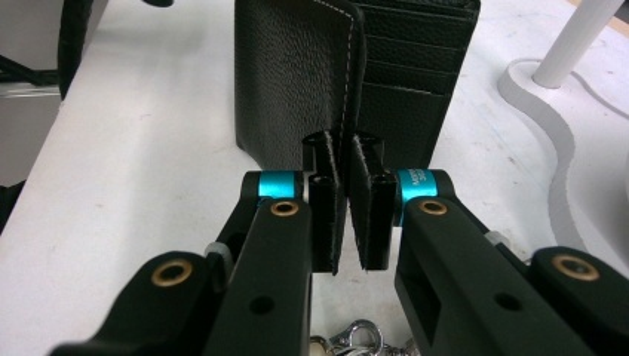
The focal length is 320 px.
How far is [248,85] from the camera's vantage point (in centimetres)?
17.5

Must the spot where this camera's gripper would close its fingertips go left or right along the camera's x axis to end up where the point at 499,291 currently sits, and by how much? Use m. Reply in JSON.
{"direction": "right", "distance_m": 0.022}

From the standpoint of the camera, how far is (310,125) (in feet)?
0.44

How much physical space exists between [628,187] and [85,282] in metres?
0.28

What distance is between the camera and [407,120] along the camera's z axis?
0.538 ft

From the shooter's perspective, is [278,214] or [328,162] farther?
[328,162]

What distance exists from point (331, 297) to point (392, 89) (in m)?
0.10

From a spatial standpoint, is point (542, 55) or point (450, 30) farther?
point (542, 55)

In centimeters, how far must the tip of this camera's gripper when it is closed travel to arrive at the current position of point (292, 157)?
5.4

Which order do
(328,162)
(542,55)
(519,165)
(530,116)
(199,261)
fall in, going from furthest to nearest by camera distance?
(542,55) > (530,116) > (519,165) > (328,162) > (199,261)

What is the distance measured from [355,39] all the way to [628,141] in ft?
0.68

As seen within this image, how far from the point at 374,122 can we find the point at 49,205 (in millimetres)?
183

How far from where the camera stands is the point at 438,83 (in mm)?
152

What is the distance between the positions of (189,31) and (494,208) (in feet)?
0.96

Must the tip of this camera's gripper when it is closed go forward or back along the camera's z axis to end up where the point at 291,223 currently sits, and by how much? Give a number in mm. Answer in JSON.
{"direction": "back", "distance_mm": 40}

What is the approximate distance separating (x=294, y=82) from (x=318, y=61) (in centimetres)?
2.2

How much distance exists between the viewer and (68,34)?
290 millimetres

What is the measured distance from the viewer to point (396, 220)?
0.298 ft

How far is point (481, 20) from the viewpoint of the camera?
1.091ft

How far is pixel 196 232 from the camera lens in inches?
6.58

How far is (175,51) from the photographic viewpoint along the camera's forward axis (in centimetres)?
27.9

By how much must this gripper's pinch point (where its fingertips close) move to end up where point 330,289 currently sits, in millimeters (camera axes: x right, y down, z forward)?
(-1, 43, 37)

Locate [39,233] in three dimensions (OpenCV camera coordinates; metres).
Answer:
(-0.141, 0.028, 0.164)

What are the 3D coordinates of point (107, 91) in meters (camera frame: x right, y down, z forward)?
(-0.155, -0.066, 0.241)

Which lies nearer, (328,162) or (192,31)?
(328,162)

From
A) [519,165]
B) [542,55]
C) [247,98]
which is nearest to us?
[247,98]

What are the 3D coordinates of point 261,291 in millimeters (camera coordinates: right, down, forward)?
(-9, 19, 54)
